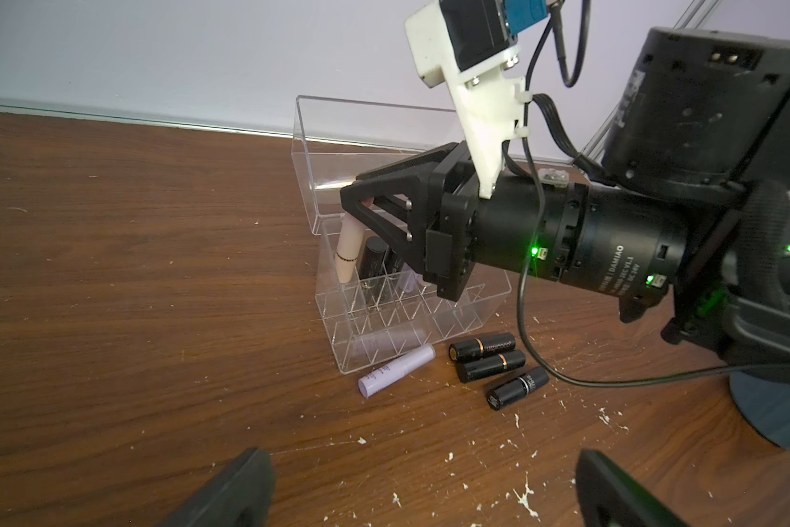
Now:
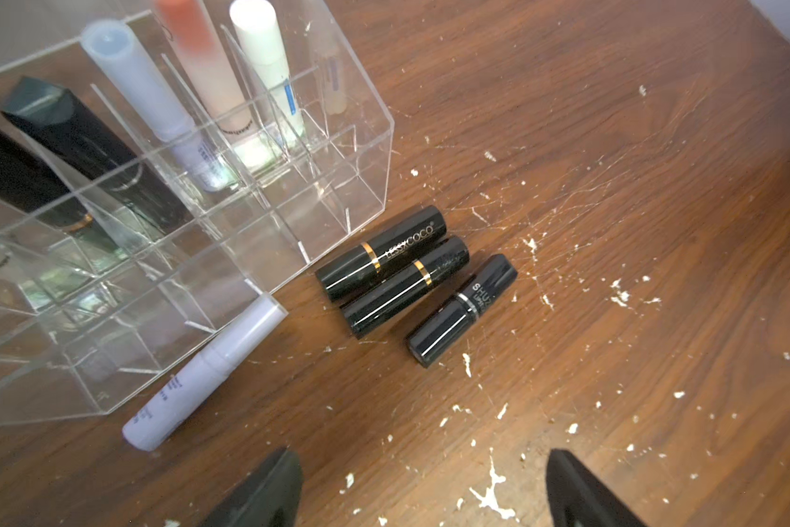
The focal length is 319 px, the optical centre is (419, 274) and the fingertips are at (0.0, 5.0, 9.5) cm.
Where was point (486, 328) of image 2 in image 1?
[528, 405]
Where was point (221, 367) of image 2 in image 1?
[403, 370]
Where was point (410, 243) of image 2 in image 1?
[498, 345]
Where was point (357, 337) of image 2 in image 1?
[463, 382]
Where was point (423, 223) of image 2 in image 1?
[507, 339]
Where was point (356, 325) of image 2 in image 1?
[470, 373]
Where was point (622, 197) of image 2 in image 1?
[607, 365]
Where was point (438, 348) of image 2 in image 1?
[507, 400]
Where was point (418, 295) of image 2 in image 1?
[498, 372]
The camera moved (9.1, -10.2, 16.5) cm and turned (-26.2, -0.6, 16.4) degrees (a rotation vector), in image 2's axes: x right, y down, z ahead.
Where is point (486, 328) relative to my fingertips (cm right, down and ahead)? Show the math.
In image 1: (528, 405)
Lens distortion: small, but non-square pixels can throw off triangulation
Estimated depth: about 20.1 cm
Right of the camera: about 4.3 cm
Down from the camera: about 3.1 cm
From the fingertips = (right, down, depth) - fingertips = (4.3, 3.1, 20.1) - (0.0, 5.0, 9.5) = (4.3, -1.9, 10.6) cm
Would the fingertips close on that exact spot? no
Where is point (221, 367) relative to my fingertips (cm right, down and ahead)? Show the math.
In image 1: (403, 370)
Lens distortion: small
Corrected for the turn = (403, 370) rotated by (26.2, 0.6, -16.4) degrees = (413, 223)
Disparity in x = 413 - 221 = 192 px
Pixels from centre = 413 - 419 = -6 px
Depth = (focal length * move right - pixels from centre * move ahead) / disparity = (319 * 9.1 - (-6) * 16.5) / 192 = (2902.9 - (-99)) / 192 = 3001.9 / 192 = 15.6 cm
Right of the camera: about -9.7 cm
Down from the camera: about 4.2 cm
From the fingertips = (right, down, depth) - fingertips = (-9.7, 4.2, 15.6) - (0.0, 5.0, 9.5) = (-9.7, -0.8, 6.1) cm
Would the fingertips close on that exact spot? no
